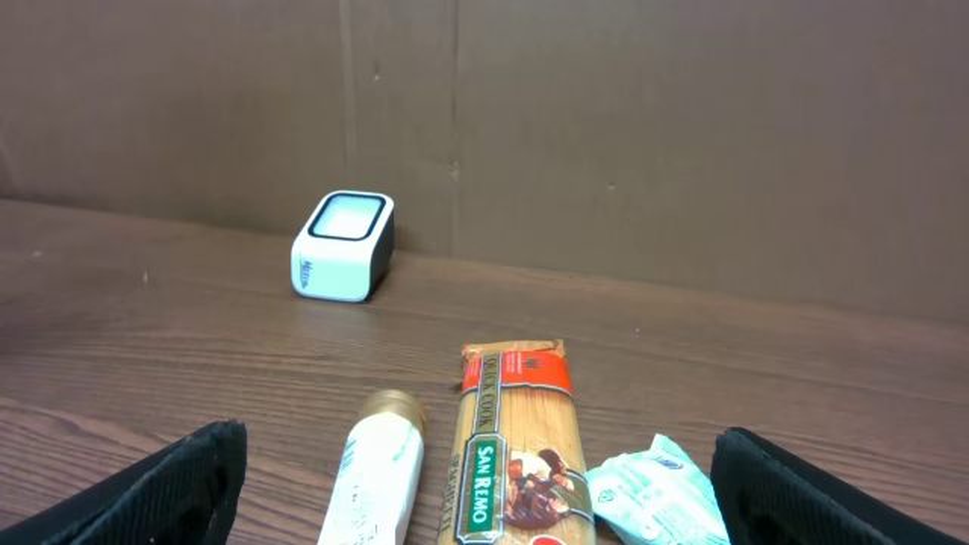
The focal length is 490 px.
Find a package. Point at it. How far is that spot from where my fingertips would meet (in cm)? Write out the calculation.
Where the fingertips would meet: pixel (479, 450), depth: about 9.5 cm
Package: pixel (517, 491), depth: about 26.5 cm
Ahead = object depth - fingertip depth = 26.5 - 9.5 = 17.0 cm
Right of the fingertips: about 2.0 cm
Down from the fingertips: about 8.5 cm
Distance = sqrt(ahead^2 + right^2 + down^2) = sqrt(17.0^2 + 2.0^2 + 8.5^2) = 19.1 cm
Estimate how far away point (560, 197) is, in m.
0.600
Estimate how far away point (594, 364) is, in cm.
44.8
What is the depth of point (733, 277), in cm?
58.7
